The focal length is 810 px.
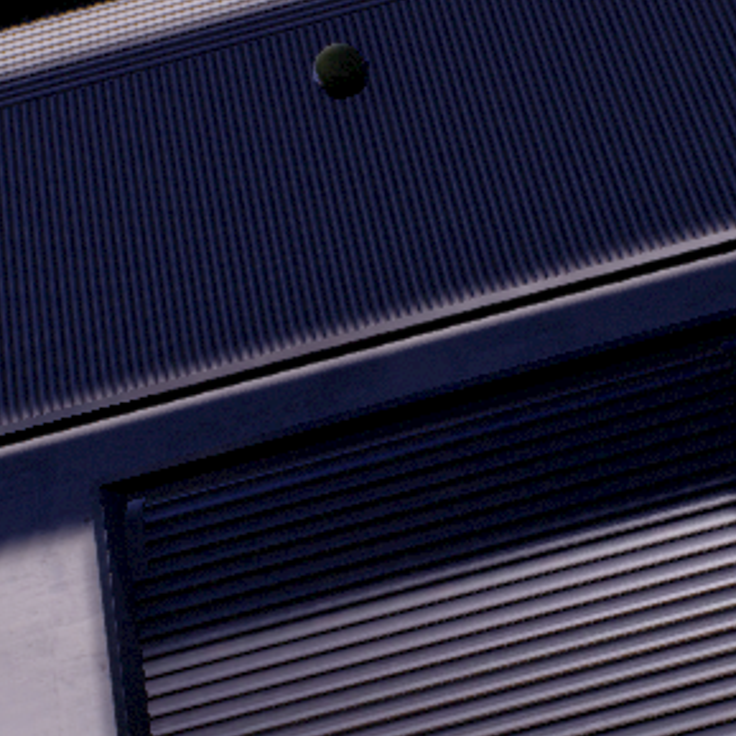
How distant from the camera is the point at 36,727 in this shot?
232 inches

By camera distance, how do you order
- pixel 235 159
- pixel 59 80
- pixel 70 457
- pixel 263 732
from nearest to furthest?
pixel 263 732, pixel 70 457, pixel 235 159, pixel 59 80

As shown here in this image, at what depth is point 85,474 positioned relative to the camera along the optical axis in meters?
6.37

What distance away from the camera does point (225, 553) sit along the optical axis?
20.6ft

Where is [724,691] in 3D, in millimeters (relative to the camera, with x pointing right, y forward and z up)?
(2437, 5315, -2201)

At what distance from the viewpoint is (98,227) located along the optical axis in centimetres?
698

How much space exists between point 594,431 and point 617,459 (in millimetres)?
267

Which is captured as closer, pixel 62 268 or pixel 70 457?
pixel 70 457

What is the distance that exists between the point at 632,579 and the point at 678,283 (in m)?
2.20

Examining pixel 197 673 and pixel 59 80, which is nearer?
pixel 197 673

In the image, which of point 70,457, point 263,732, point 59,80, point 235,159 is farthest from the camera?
point 59,80

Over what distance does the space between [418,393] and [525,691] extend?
2216 millimetres

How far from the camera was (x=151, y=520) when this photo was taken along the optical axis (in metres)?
6.48

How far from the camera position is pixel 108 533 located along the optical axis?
6193 mm

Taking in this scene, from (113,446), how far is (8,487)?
32.7 inches

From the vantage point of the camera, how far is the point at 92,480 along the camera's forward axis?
6293mm

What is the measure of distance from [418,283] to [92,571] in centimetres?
317

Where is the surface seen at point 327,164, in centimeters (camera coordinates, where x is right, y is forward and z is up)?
(-30, 675, 167)

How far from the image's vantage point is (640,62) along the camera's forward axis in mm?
6467

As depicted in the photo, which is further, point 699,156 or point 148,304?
point 148,304

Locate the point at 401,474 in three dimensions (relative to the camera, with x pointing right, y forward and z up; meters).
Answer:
(0.28, 6.18, -0.81)

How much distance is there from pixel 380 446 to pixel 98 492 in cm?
209

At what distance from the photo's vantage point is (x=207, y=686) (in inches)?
237
